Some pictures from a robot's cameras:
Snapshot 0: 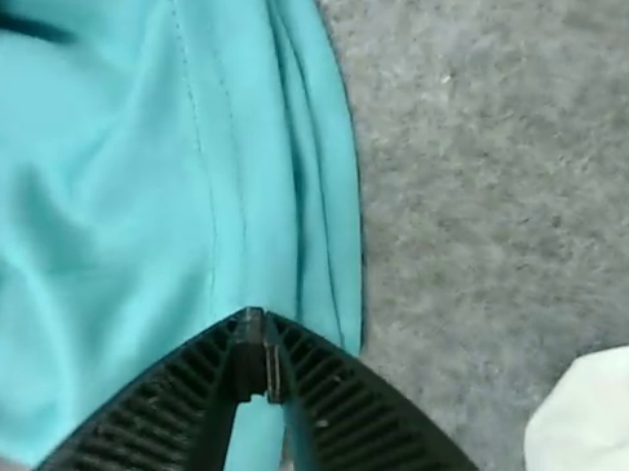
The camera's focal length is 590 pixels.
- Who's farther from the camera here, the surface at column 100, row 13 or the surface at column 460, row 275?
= surface at column 460, row 275
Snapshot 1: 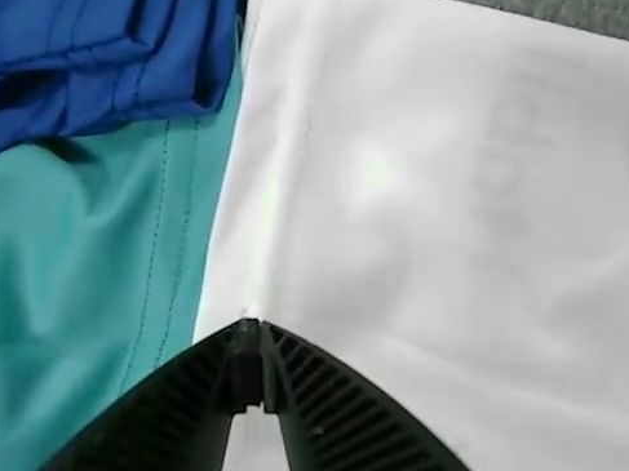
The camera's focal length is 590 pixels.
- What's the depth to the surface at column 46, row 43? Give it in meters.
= 0.125
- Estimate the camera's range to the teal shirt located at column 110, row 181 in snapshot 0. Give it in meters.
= 0.123
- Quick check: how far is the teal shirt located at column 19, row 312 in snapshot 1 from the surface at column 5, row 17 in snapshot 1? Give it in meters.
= 0.069
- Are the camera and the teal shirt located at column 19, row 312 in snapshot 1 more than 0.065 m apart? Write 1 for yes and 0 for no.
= 1
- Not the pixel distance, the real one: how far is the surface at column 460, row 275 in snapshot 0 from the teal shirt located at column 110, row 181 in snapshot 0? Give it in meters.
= 0.082
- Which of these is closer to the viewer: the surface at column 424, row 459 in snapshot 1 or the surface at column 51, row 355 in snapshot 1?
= surface at column 424, row 459 in snapshot 1
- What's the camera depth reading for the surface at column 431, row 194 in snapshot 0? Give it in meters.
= 0.136
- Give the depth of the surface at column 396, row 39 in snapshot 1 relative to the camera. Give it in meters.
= 0.154
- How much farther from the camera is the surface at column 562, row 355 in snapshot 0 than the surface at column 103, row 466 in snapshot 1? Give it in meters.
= 0.062
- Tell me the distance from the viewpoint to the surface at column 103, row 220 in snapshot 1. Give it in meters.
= 0.143
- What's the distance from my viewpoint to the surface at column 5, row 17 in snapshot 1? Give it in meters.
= 0.126
